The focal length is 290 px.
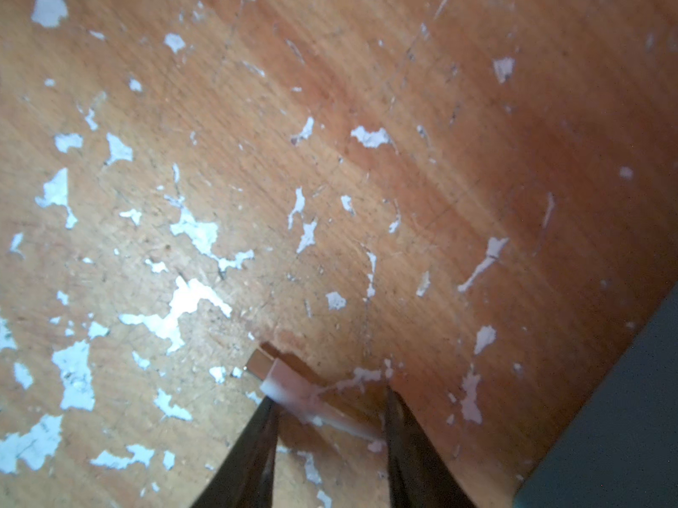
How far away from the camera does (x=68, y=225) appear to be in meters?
0.089

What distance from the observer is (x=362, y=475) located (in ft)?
0.339

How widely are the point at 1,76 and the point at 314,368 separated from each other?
5.06 inches

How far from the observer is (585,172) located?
0.092m

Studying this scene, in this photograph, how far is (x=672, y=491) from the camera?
7.5 cm

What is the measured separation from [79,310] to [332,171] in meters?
0.094

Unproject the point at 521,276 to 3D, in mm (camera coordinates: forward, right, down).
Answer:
(96, 60, 7)

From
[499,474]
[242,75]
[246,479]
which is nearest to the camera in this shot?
[246,479]

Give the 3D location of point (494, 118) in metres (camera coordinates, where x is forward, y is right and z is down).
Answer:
(0.089, 0.048, -0.040)

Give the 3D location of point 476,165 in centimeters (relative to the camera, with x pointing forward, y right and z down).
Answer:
(9.1, 4.4, -2.6)

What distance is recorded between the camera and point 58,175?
3.42 inches

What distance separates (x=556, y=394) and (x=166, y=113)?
15.6 centimetres

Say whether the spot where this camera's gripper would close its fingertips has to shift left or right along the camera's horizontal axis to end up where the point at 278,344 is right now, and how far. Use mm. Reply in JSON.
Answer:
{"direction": "left", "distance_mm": 19}

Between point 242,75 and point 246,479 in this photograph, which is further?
point 242,75

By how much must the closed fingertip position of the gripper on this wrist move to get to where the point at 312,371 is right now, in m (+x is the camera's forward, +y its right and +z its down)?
(0.002, -0.008, -0.011)

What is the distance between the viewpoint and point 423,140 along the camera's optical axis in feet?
0.293

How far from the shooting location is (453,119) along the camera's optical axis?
0.089 metres

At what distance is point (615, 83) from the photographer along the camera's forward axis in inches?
3.50

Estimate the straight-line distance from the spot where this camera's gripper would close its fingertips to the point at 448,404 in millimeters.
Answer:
40

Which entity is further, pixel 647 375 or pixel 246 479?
pixel 647 375

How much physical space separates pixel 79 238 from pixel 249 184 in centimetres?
5.7

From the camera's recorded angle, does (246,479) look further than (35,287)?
No

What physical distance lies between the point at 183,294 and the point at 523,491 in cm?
13.5

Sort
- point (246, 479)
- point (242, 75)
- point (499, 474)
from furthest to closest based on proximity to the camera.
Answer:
point (499, 474) > point (242, 75) > point (246, 479)

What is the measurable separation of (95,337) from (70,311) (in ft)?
0.036

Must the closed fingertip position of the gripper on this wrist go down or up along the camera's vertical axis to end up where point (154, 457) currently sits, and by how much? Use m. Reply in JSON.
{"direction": "down", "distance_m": 0.018}

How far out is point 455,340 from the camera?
0.321 ft
